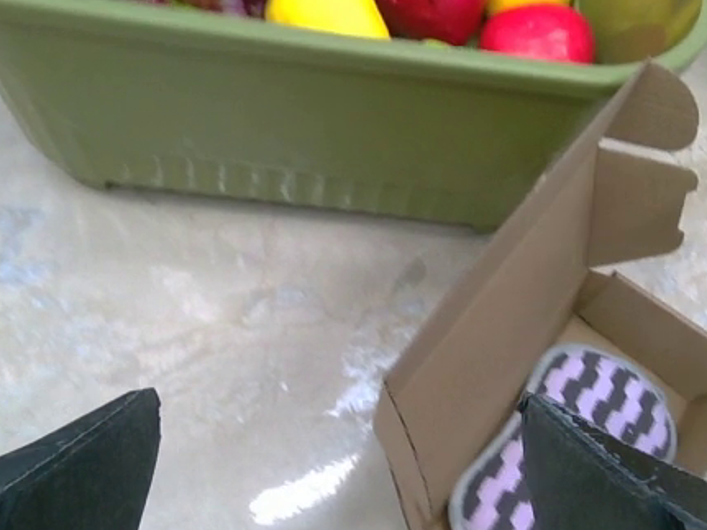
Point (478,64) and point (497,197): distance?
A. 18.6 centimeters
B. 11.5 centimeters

B

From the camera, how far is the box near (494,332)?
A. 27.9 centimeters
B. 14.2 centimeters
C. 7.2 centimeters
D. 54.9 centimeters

A

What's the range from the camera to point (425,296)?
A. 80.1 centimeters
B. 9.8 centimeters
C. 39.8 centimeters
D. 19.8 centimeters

C

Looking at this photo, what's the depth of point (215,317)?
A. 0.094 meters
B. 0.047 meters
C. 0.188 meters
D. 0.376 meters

D

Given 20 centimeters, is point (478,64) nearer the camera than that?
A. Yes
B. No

B

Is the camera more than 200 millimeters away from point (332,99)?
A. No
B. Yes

B

